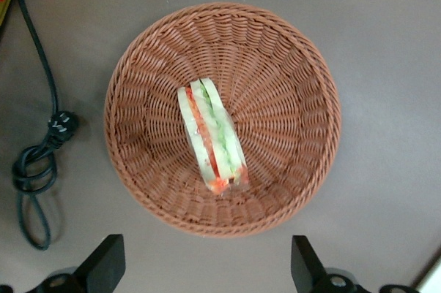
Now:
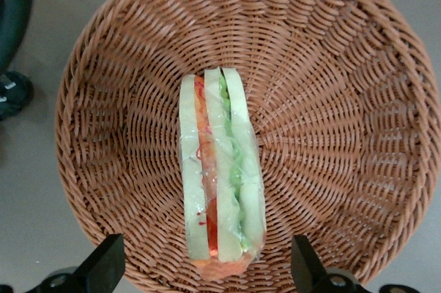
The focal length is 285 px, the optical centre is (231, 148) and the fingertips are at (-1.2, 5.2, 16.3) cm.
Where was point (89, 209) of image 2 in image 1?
[137, 185]
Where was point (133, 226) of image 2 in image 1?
[166, 193]
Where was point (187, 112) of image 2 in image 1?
[185, 110]
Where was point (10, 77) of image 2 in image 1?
[66, 114]
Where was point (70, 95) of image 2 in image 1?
[112, 115]
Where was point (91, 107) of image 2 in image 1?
[124, 120]
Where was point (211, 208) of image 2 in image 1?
[211, 156]
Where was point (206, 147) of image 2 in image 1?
[202, 127]
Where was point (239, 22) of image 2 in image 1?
[204, 48]
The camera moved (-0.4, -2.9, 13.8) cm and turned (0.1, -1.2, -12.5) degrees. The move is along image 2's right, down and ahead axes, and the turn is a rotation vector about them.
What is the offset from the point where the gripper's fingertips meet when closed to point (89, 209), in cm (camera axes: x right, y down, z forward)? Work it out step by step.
In image 1: (137, 185)
Lens distortion: small
With the camera's turn undone = (137, 185) rotated by (-0.1, 1.2, 12.5) degrees = (138, 165)
Disparity in x = 138 − 89 = 49 px
Pixels from centre = 138 − 231 = -93 px
Depth = (focal length × move right − pixels from centre × move ahead) ÷ disparity = (285 × (-0.4) − (-93) × 13.8) ÷ 49 = (-114 − (-1283.4)) ÷ 49 = 1169.4 ÷ 49 = 23.9 cm
Right of the camera = (x − centre x) × depth ÷ focal length = (89 − 231) × 23.9 ÷ 285 = -11.9 cm
Down from the camera = (y − centre y) × depth ÷ focal length = (209 − 148) × 23.9 ÷ 285 = 5.1 cm
Offset = (right, down, depth) − fingertips = (-11.9, 5.1, 23.9) − (-1.2, 5.2, 16.3) = (-10.7, -0.1, 7.6) cm
Between the fingers? no
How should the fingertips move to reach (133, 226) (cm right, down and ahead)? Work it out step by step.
In image 1: (166, 193)
Lens distortion: small
With the camera's turn undone = (166, 193) rotated by (-0.1, 1.2, 12.5) degrees = (164, 179)
Disparity in y = 179 − 226 = -47 px
Pixels from centre = 179 − 148 = 31 px
Depth = (focal length × move down − pixels from centre × move ahead) ÷ disparity = (285 × (-2.9) − 31 × 13.8) ÷ (-47) = (-826.5 − 427.8) ÷ (-47) = -1254.3 ÷ (-47) = 26.7 cm
Right of the camera = (x − centre x) × depth ÷ focal length = (133 − 231) × 26.7 ÷ 285 = -9.2 cm
Down from the camera = (y − centre y) × depth ÷ focal length = (226 − 148) × 26.7 ÷ 285 = 7.3 cm
Offset = (right, down, depth) − fingertips = (-9.2, 7.3, 26.7) − (-1.2, 5.2, 16.3) = (-8.0, 2.1, 10.4) cm
Between the fingers? no
